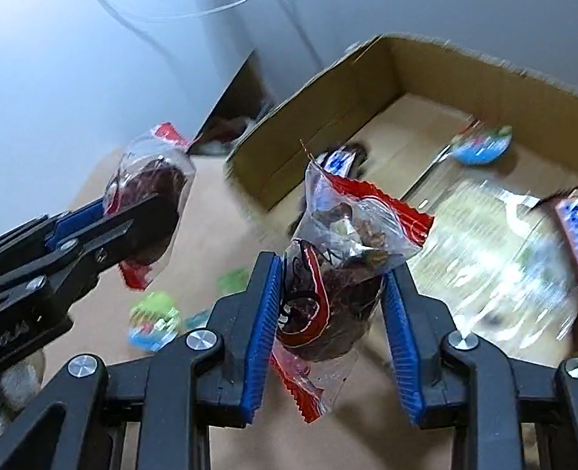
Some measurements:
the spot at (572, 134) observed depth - 18.5 centimeters.
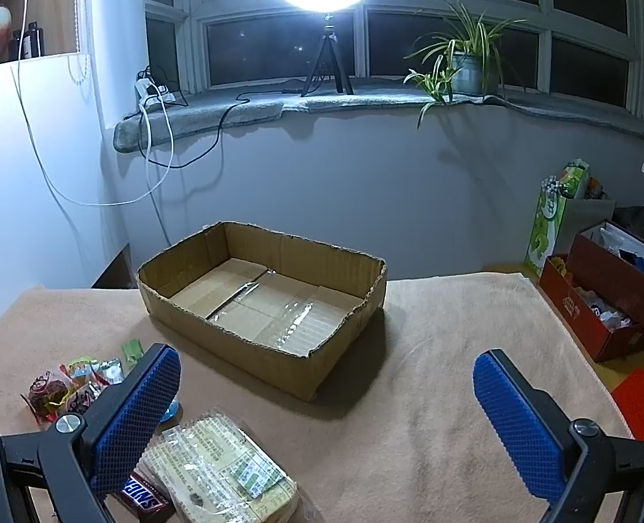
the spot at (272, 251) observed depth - 46.9 centimeters.
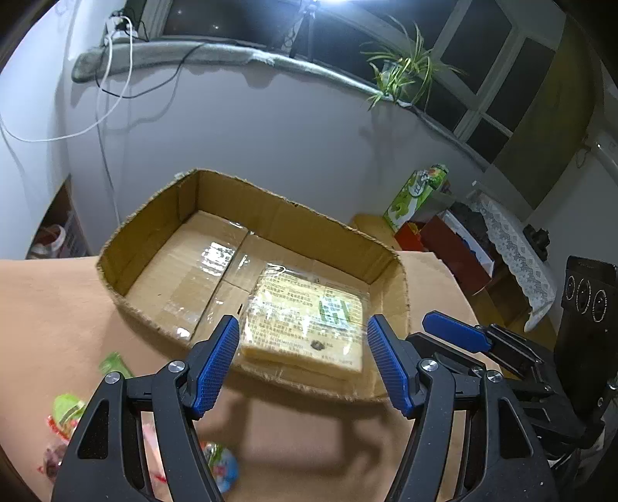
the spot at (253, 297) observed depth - 19.0 centimeters.
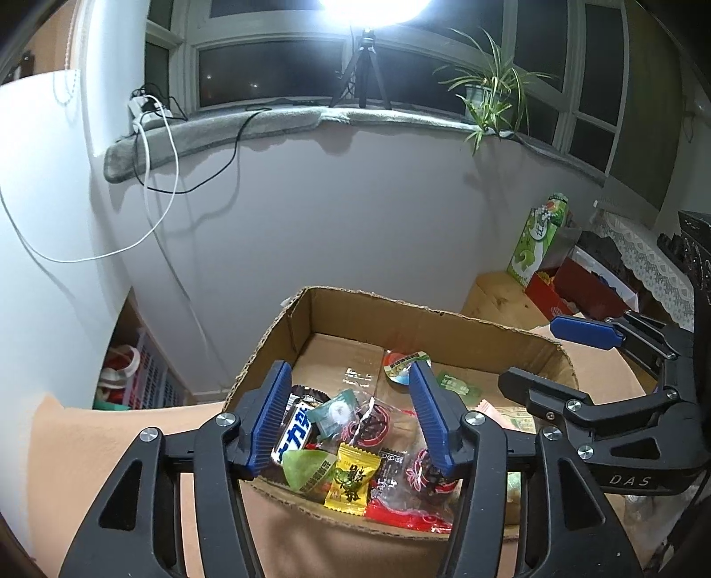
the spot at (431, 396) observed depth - 8.8 centimeters.
